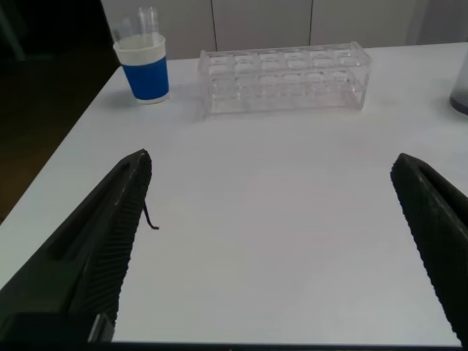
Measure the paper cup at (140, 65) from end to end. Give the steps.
Physical size ≈ 10.4 cm
Endpoints: (138, 35), (144, 103)
Size in the image = sqrt((144 - 138)^2 + (103 - 35)^2) = 68 px
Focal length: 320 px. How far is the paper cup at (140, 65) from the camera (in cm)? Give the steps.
Distance = focal length * physical size / size in the image = 320 * 10.4 / 68 = 48.9 cm
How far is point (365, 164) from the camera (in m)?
0.373
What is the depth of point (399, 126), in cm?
42.8
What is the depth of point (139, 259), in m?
0.293
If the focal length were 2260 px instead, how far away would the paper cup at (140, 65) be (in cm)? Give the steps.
Distance = focal length * physical size / size in the image = 2260 * 10.4 / 68 = 345.6 cm
